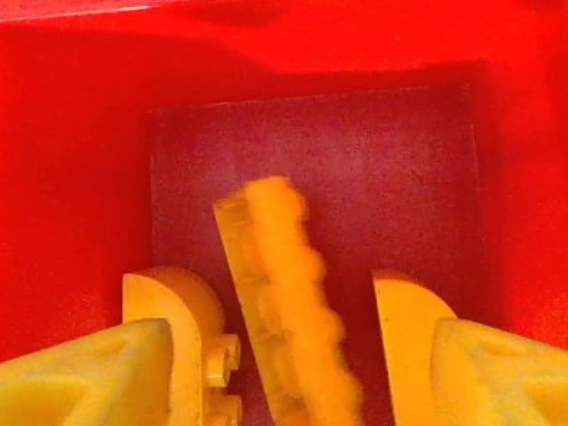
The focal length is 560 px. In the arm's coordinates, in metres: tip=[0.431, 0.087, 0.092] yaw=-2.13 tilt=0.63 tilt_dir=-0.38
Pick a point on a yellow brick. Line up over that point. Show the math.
Yellow brick: pixel (275, 285)
Spot straight below the gripper: (326, 311)
Gap right in the image ≈ -0.012 m
Gap up in the image ≈ 0.006 m
Image right, in the arm's axes = (cos(yaw), sin(yaw)) = (cos(-2.13), sin(-2.13)) = (-0.531, -0.848)
Image up, in the arm's axes = (-sin(yaw), cos(yaw)) = (0.848, -0.531)
Move = gap right · image right + gap up · image up = -0.012 · (-0.531, -0.848) + 0.006 · (0.848, -0.531) = (0.011, 0.007) m
New position = tip + move = (0.431, 0.087) + (0.011, 0.007) = (0.442, 0.094) m
Length of the move = √(0.011² + 0.007²) = 0.013 m
Lined up before moving (within 0.02 m)? 0.013 < 0.02, so yes
